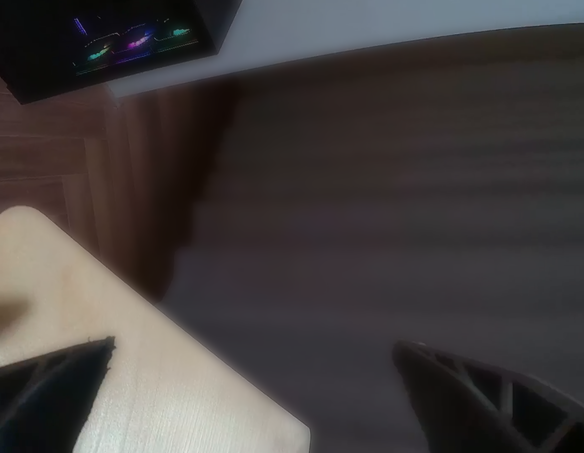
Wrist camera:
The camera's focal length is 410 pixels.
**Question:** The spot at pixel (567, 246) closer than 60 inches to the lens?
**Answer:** yes

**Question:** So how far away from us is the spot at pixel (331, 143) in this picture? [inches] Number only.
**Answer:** 69.3

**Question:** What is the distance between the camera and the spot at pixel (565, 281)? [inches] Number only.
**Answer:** 46.0

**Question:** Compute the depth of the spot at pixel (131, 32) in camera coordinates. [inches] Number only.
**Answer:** 29.7

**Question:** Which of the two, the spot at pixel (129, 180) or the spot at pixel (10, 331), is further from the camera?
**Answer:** spot at pixel (129, 180)

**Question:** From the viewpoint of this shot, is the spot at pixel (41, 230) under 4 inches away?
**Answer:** no

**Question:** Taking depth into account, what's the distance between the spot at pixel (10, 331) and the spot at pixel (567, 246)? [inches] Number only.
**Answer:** 57.2

